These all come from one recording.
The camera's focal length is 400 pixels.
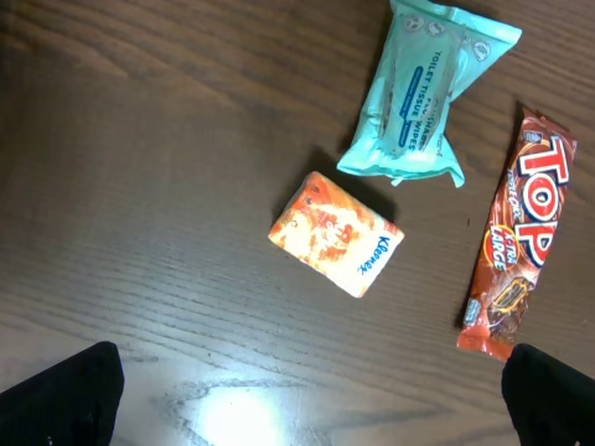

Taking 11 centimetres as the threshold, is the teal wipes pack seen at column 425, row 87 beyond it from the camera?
Yep.
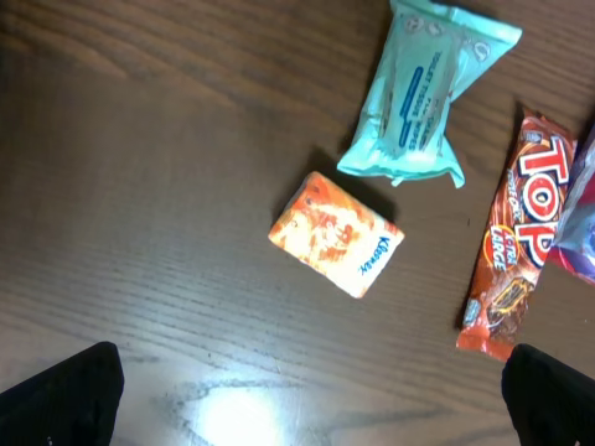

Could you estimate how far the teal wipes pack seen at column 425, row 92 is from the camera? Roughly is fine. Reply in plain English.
24 centimetres from the camera.
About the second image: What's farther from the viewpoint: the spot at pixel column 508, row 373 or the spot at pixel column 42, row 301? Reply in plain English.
The spot at pixel column 42, row 301.
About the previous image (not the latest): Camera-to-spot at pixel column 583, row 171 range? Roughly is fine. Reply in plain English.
I'd estimate 30 centimetres.
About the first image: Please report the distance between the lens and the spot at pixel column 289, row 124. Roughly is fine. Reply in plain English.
Approximately 28 centimetres.
